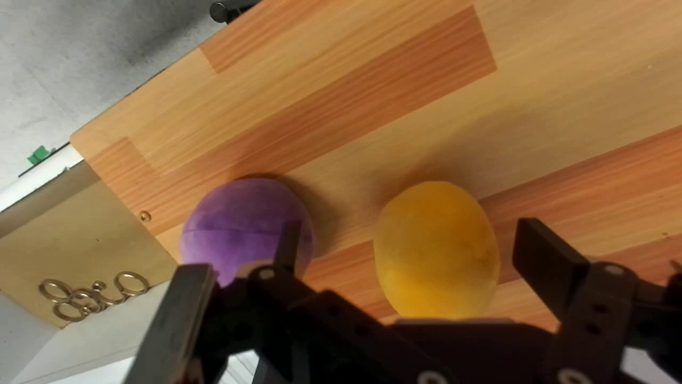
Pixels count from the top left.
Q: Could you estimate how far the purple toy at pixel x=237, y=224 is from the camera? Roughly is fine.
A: About 18 centimeters
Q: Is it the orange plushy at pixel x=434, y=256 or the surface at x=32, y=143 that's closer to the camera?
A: The orange plushy at pixel x=434, y=256
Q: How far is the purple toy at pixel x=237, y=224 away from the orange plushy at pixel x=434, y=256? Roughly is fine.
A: About 9 centimeters
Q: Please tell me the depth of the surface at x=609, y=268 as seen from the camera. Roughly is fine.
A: About 12 centimeters
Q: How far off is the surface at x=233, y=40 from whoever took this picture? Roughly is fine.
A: About 19 centimeters
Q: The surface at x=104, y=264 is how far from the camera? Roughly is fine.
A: About 41 centimeters
